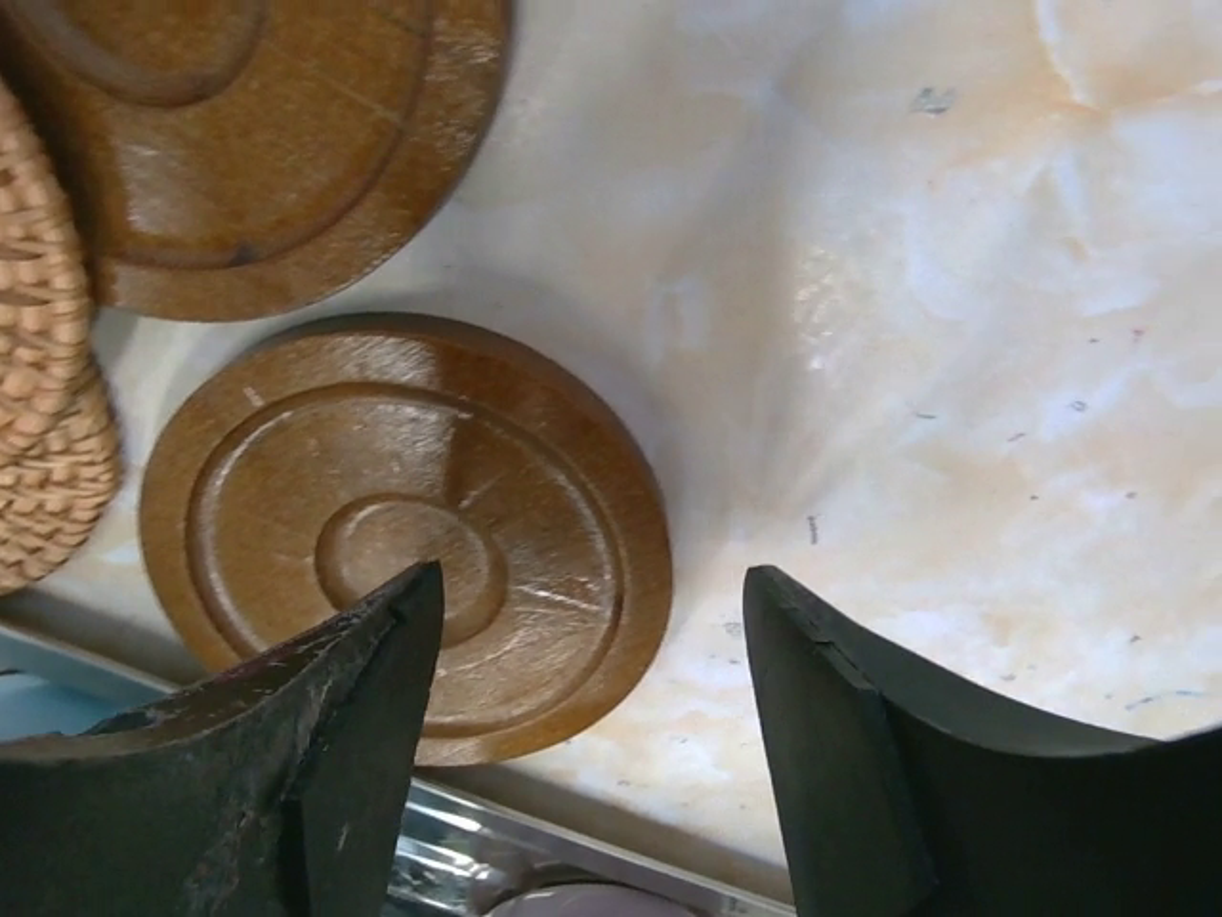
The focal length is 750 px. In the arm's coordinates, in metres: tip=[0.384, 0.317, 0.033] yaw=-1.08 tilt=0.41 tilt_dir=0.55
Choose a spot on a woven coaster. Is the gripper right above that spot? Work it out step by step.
Woven coaster: at (44, 291)
Spot straight below the gripper: (592, 559)
Error right in the image ≈ -0.088 m
Error up in the image ≈ 0.055 m
Image right, in the arm's axes = (cos(yaw), sin(yaw)) = (cos(-1.08), sin(-1.08)) = (0.471, -0.882)
Image up, in the arm's axes = (-sin(yaw), cos(yaw)) = (0.882, 0.471)
Move = error right × image right + error up × image up = -0.088 × (0.471, -0.882) + 0.055 × (0.882, 0.471) = (0.007, 0.104) m
New position = tip + move = (0.384, 0.317) + (0.007, 0.104) = (0.391, 0.421) m
Length of the move = √(0.007² + 0.104²) = 0.104 m
Lined up (within 0.02 m)? 0.104 ≥ 0.02, so no
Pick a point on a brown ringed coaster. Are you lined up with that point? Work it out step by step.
Brown ringed coaster: at (371, 447)
Spot straight below the gripper: (592, 559)
Error right in the image ≈ -0.042 m
Error up in the image ≈ 0.024 m
Image right, in the arm's axes = (cos(yaw), sin(yaw)) = (cos(-1.08), sin(-1.08)) = (0.471, -0.882)
Image up, in the arm's axes = (-sin(yaw), cos(yaw)) = (0.882, 0.471)
Move = error right × image right + error up × image up = -0.042 × (0.471, -0.882) + 0.024 × (0.882, 0.471) = (0.001, 0.048) m
New position = tip + move = (0.384, 0.317) + (0.001, 0.048) = (0.385, 0.365) m
Length of the move = √(0.001² + 0.048²) = 0.048 m
Lined up (within 0.02 m)? 0.048 ≥ 0.02, so no
